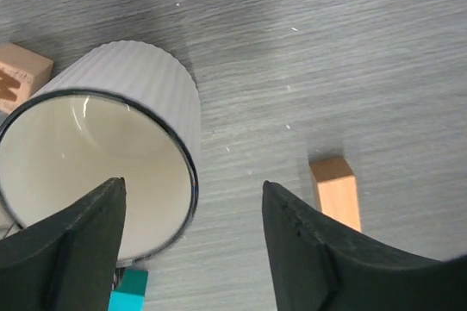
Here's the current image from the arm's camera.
[request] Depth to the teal block at column 129, row 295, please. I need it in millimetres. Roughly is fine. Format: JSON
[reply] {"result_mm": 291}
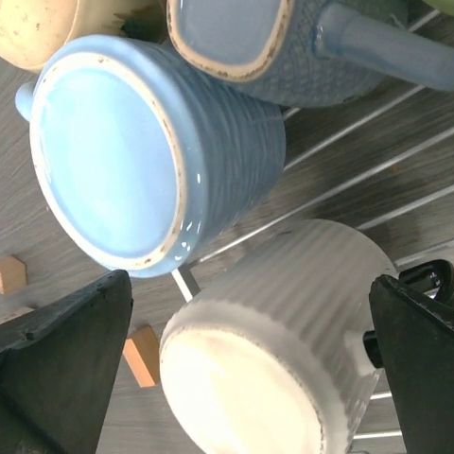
[request] Depth to the pale orange block at column 141, row 345, please. I need it in millimetres. Roughly is fine. Format: JSON
[reply] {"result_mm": 381}
